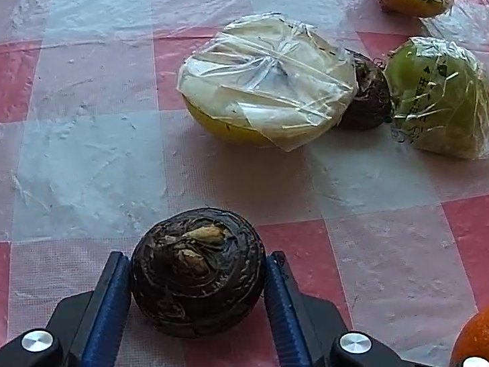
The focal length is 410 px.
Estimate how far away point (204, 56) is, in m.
0.16
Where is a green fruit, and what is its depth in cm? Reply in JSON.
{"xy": [440, 88], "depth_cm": 15.2}
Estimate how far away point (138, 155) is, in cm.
15.8
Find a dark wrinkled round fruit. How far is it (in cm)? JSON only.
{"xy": [198, 264], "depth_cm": 10.6}
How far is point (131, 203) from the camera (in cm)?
14.6
